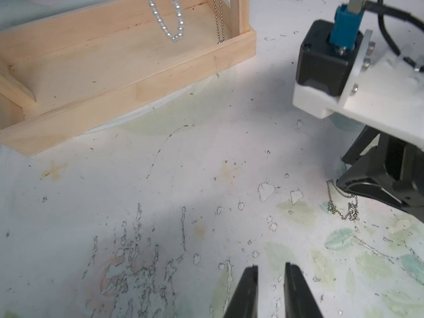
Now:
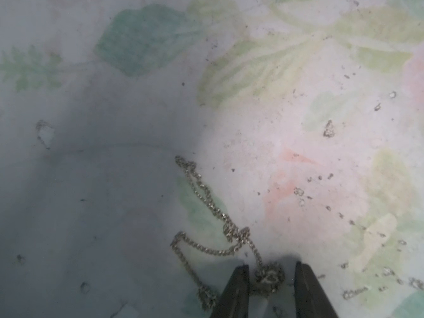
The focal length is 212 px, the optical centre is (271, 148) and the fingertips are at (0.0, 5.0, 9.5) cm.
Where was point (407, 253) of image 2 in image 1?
[412, 238]
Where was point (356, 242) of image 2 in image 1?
[394, 222]
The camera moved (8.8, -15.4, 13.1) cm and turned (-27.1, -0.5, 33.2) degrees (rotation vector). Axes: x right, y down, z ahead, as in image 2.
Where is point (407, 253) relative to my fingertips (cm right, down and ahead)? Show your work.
In image 1: (412, 238)
Lens distortion: small
Without the rotation = (412, 238) rotated by (27.1, 0.5, -33.2) degrees = (413, 46)
Parallax in y = 46 - 253 = -207 px
Pixels from centre = 46 - 148 = -102 px
Depth = (focal length * move down - pixels from centre * move ahead) / parallax = (212 * (-15.4) - (-102) * 13.1) / (-207) = (-3264.8 - (-1336.2)) / (-207) = -1928.6 / (-207) = 9.3 cm
Right of the camera ≈ 6.0 cm
Down from the camera ≈ 4.3 cm
From the fingertips = (right, down, depth) - fingertips = (6.0, 4.3, 9.3) - (0.0, 5.0, 9.5) = (6.0, -0.7, -0.2) cm
Between the fingers? no
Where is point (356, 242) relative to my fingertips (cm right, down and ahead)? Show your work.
In image 1: (394, 222)
Lens distortion: small
Without the rotation = (394, 222) rotated by (27.1, 0.5, -33.2) degrees = (392, 42)
Parallax in y = 42 - 242 = -200 px
Pixels from centre = 42 - 148 = -106 px
Depth = (focal length * move down - pixels from centre * move ahead) / parallax = (212 * (-15.4) - (-106) * 13.1) / (-200) = (-3264.8 - (-1388.6)) / (-200) = -1876.2 / (-200) = 9.4 cm
Right of the camera ≈ 3.8 cm
Down from the camera ≈ 3.9 cm
From the fingertips = (right, down, depth) - fingertips = (3.8, 3.9, 9.4) - (0.0, 5.0, 9.5) = (3.8, -1.1, -0.1) cm
Between the fingers? maybe
